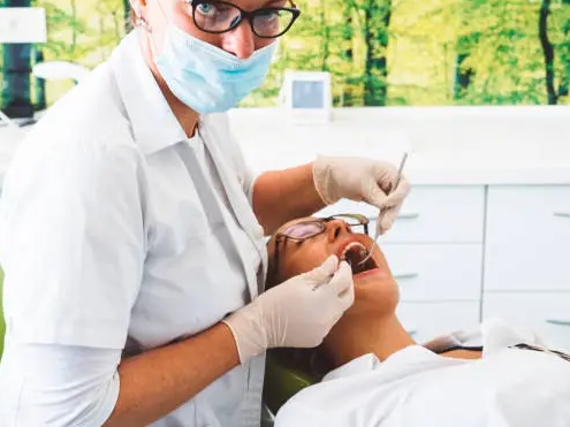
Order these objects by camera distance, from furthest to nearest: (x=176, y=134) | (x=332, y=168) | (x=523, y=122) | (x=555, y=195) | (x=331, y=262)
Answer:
(x=523, y=122)
(x=555, y=195)
(x=332, y=168)
(x=331, y=262)
(x=176, y=134)

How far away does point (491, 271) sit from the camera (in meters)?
2.16

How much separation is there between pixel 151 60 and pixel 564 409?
2.80 ft

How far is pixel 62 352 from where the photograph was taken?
0.94 metres

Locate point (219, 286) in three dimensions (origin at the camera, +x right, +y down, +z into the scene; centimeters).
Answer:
(-10, 11, 116)

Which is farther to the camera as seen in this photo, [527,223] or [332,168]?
[527,223]

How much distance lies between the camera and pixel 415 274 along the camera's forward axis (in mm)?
2168

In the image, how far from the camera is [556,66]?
267 centimetres

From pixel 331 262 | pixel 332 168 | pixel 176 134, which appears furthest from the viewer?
pixel 332 168

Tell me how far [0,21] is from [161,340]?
1902 millimetres

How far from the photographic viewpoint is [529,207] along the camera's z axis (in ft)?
6.90

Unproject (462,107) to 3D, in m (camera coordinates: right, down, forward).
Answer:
(0.64, -0.38, 2.70)

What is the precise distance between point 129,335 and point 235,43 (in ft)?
1.51

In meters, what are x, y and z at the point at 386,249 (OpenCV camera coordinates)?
(0.29, 0.10, 2.15)

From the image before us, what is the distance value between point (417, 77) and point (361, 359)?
61.2 inches

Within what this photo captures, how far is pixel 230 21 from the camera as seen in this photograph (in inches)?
43.1

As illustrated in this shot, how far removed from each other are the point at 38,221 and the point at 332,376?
2.17ft

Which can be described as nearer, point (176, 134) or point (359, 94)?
point (176, 134)

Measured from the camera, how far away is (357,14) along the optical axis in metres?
2.65

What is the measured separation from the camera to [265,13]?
3.62ft

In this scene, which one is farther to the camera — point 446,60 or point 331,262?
point 446,60

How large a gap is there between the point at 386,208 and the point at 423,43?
132cm

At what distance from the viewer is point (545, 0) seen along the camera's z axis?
103 inches
